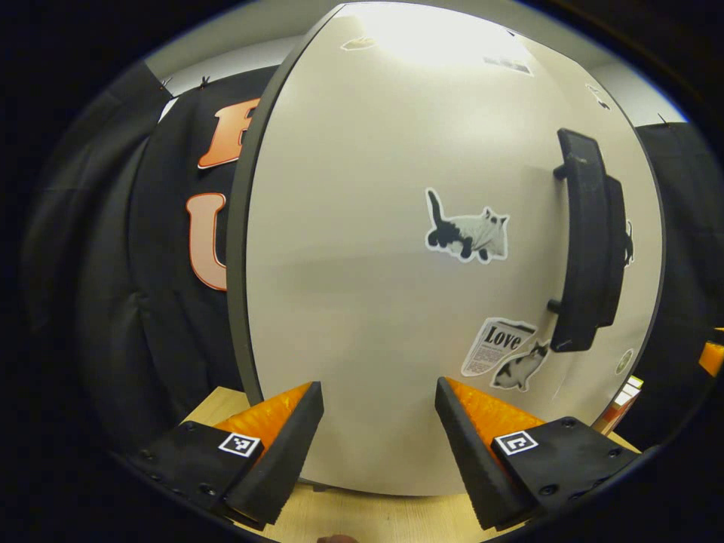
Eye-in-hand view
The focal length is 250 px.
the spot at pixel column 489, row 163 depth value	140 millimeters.
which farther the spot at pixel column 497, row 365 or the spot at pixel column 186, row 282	The spot at pixel column 186, row 282.
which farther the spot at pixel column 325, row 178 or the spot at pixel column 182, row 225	The spot at pixel column 182, row 225.
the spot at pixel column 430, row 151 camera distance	144 millimeters.
